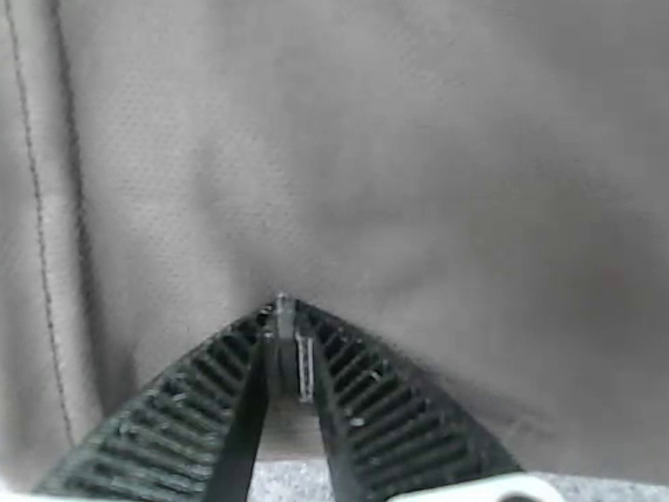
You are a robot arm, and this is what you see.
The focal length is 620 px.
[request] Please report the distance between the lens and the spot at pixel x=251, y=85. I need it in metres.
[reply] about 0.127m
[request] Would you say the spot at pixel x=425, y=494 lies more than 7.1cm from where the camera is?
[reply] yes
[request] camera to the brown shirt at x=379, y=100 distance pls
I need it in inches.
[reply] about 5.1in
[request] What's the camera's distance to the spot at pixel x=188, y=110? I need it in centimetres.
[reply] about 12.8cm
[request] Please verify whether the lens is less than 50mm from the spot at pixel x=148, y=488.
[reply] no
